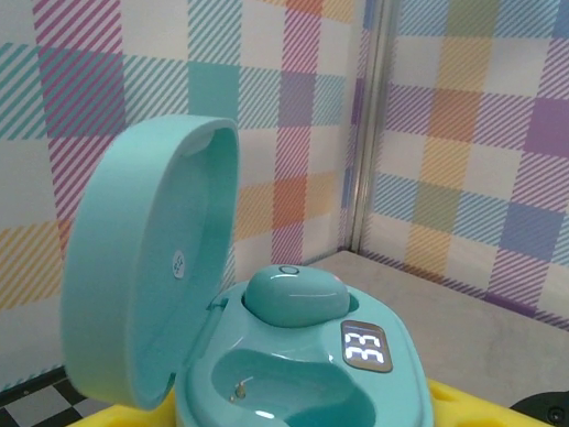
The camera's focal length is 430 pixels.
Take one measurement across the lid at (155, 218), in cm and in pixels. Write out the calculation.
Physical size ≈ 4.2 cm
Edges: (108, 401), (182, 116)
Apparent size = √((182 − 108)² + (401 − 116)²) = 294 px
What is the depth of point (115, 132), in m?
0.495
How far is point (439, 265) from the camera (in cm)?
87.0
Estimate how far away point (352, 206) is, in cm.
93.8
